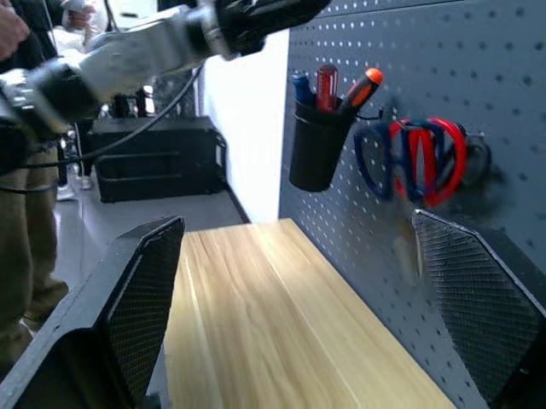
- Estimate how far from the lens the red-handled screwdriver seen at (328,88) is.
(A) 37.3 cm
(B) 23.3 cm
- A
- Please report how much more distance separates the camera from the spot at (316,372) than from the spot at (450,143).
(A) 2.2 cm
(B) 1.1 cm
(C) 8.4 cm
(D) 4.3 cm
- C
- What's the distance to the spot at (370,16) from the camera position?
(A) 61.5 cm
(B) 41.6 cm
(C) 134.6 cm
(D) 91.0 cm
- B
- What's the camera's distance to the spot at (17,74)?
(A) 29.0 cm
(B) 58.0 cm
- A
